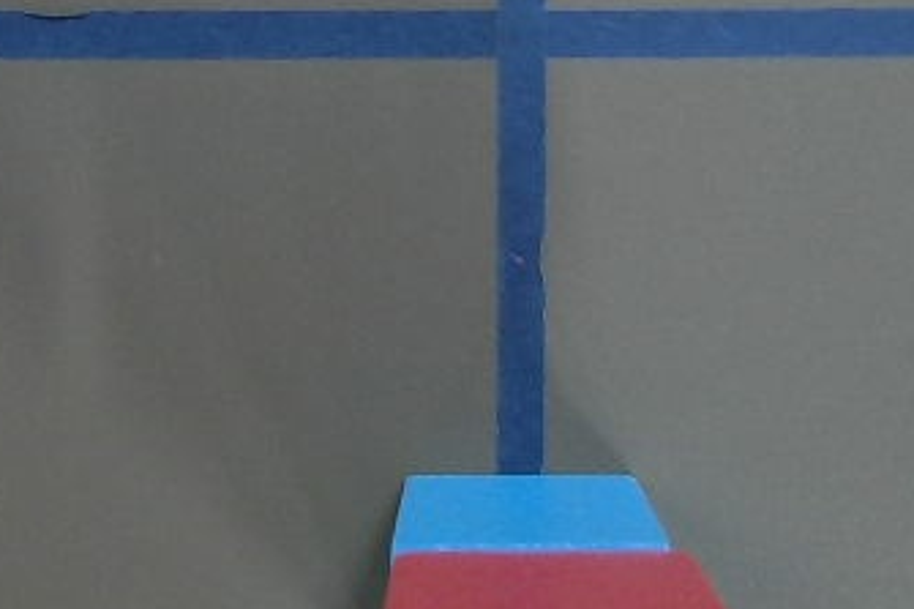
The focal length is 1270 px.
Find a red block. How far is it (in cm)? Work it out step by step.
Pixel: (448, 602)
Opposite edges: (389, 599), (722, 603)
Apparent size = sqrt((722 - 389)^2 + (603 - 599)^2) = 333 px
Actual size: about 4.9 cm
Distance = focal length * actual size / apparent size = 1270 * 4.9 / 333 = 18.7 cm
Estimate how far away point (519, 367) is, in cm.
26.4
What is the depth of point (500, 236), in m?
0.26
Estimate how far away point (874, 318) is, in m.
0.26
